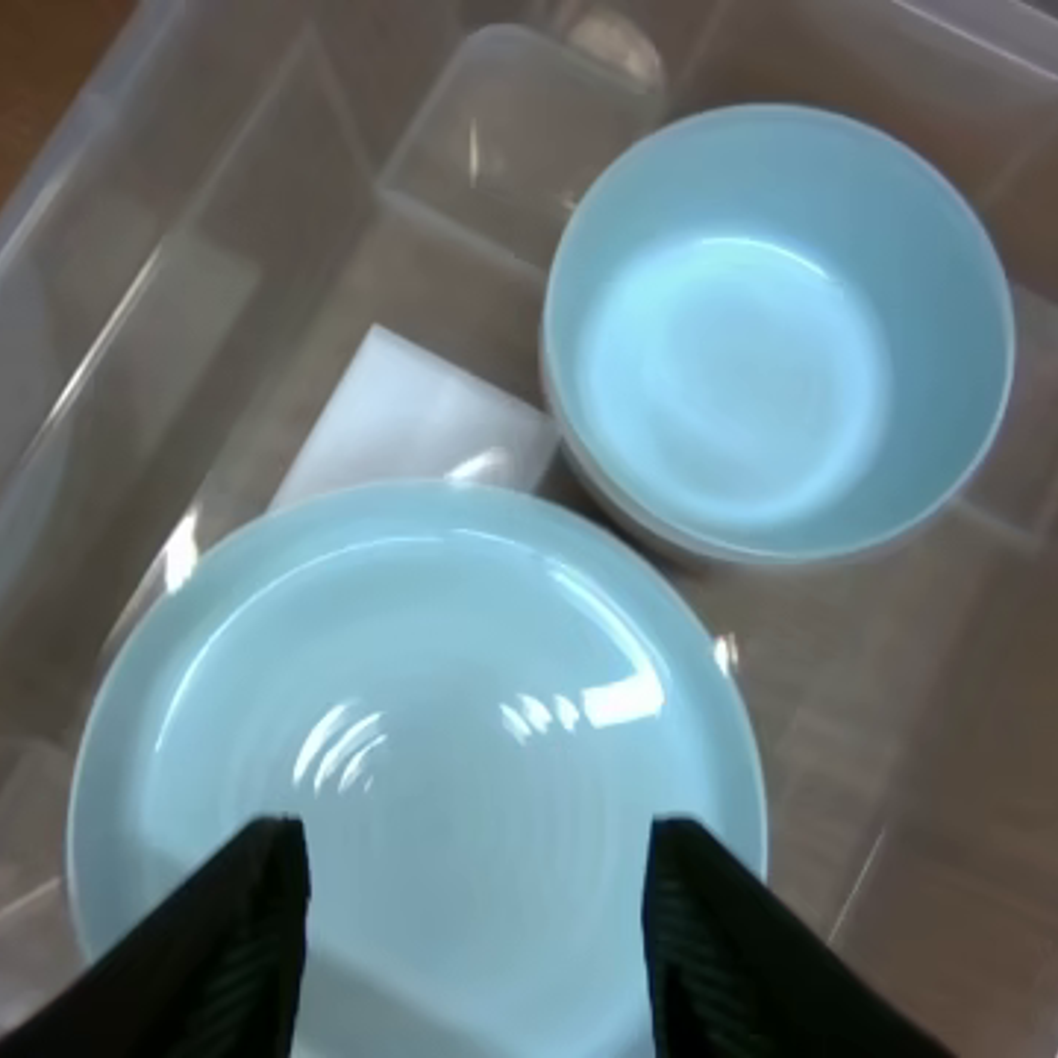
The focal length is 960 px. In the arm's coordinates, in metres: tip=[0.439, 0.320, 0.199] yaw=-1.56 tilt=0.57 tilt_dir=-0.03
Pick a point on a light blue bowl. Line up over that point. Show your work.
Light blue bowl: at (783, 324)
Where the gripper would land: (445, 737)
Error right in the picture: about 0.097 m
Error up in the picture: about 0.119 m
Picture right, in the arm's axes = (cos(yaw), sin(yaw)) = (cos(-1.56), sin(-1.56)) = (0.011, -1.000)
Picture up, in the arm's axes = (-sin(yaw), cos(yaw)) = (1.000, 0.011)
Move = error right * picture right + error up * picture up = 0.097 * (0.011, -1.000) + 0.119 * (1.000, 0.011) = (0.120, -0.096) m
Target = tip + move = (0.439, 0.320) + (0.120, -0.096) = (0.559, 0.224) m
Distance to move = sqrt(0.120^2 + (-0.096)^2) = 0.154 m
Lined up already (within 0.02 m)? 0.154 >= 0.02, so no
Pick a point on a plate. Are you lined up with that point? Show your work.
Plate: at (418, 674)
Where the gripper would land: (445, 737)
Error right in the picture: about -0.008 m
Error up in the picture: about 0.017 m
Picture right, in the arm's axes = (cos(yaw), sin(yaw)) = (cos(-1.56), sin(-1.56)) = (0.011, -1.000)
Picture up, in the arm's axes = (-sin(yaw), cos(yaw)) = (1.000, 0.011)
Move = error right * picture right + error up * picture up = -0.008 * (0.011, -1.000) + 0.017 * (1.000, 0.011) = (0.017, 0.008) m
Target = tip + move = (0.439, 0.320) + (0.017, 0.008) = (0.456, 0.328) m
Distance to move = sqrt(0.017^2 + 0.008^2) = 0.019 m
Lined up (within 0.02 m)? 0.019 < 0.02, so yes
